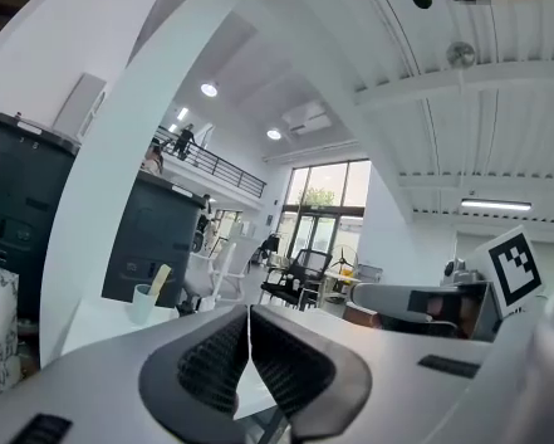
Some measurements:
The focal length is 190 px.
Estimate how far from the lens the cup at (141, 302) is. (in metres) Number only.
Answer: 0.47
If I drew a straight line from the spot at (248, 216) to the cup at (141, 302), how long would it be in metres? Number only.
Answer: 6.91
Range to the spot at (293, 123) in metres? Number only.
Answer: 5.79
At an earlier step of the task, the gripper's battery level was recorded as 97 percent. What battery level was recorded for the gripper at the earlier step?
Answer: The recorded battery level was 97 percent.
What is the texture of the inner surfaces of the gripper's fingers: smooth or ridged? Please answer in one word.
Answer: Ridged
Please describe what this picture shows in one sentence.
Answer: The picture shows a wide-angle view from a gripper over a table in a bright, high-ceilinged indoor space with office chairs, large dark containers, tall windows and an upper level with a railing.
